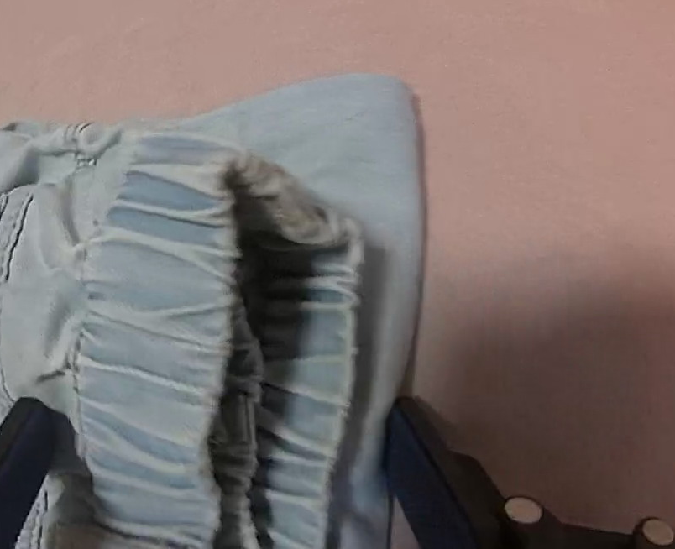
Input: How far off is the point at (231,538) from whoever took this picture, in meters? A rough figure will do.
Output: The point at (231,538) sits about 0.10 meters away.
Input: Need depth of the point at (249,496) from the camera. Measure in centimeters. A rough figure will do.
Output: It's about 10 centimeters away.
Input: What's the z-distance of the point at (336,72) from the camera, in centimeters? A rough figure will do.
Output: About 16 centimeters from the camera.
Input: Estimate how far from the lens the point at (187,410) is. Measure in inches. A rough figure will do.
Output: It's 3 inches away.
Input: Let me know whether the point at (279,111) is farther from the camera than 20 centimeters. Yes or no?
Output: no
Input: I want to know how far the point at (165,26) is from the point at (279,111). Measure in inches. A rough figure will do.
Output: Close to 4 inches.
